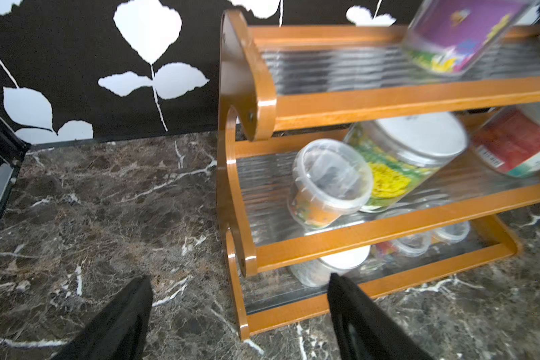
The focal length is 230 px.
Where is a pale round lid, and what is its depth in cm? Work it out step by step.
Position in the image: (350, 258)
Edges: (327, 265), (368, 254)
Size in the image = √((368 − 327)² + (265 − 254)²) = 42 px
Actual size ≈ 5.1 cm
Depth = focal length × actual size ÷ size in the image = 230 × 5.1 ÷ 42 = 27.9 cm
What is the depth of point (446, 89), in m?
0.156
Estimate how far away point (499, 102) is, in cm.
16.3
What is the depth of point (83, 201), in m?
0.393
